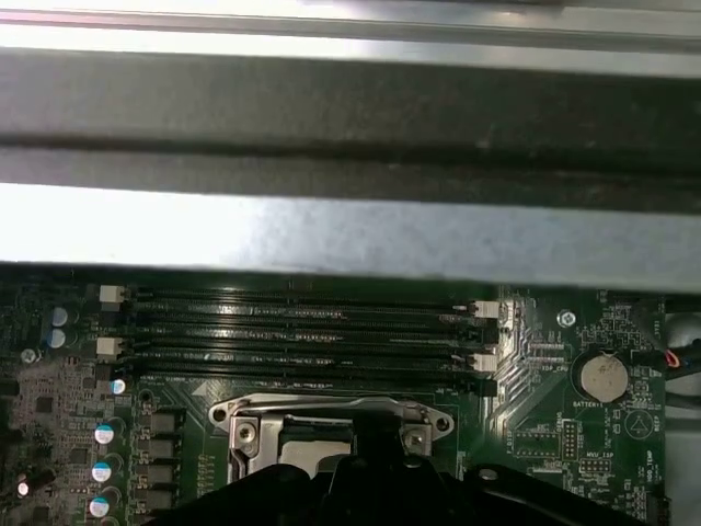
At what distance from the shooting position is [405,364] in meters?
0.183

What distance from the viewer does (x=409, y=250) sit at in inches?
1.49

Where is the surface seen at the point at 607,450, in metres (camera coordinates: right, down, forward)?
(0.111, 0.078, 0.183)

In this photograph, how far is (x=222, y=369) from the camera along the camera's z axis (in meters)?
0.183

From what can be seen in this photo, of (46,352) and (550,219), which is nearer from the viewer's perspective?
(550,219)

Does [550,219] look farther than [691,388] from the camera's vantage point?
No

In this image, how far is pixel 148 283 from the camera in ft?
0.600

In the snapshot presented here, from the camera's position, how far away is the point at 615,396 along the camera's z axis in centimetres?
17.8

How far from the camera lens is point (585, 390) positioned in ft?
0.585

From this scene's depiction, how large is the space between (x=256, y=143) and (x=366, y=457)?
105 millimetres

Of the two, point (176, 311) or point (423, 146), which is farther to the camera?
point (176, 311)

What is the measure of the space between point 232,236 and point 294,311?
148mm

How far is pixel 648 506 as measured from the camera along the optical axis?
0.598 ft

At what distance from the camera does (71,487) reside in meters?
0.180

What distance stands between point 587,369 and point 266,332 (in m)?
0.135

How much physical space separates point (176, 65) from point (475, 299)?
16.1cm

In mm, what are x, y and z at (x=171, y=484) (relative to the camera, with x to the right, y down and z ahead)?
(-73, 90, 179)

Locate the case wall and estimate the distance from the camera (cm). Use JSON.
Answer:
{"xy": [352, 110], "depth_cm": 3.7}

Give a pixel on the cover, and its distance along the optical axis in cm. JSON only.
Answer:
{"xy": [248, 447], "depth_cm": 17.8}
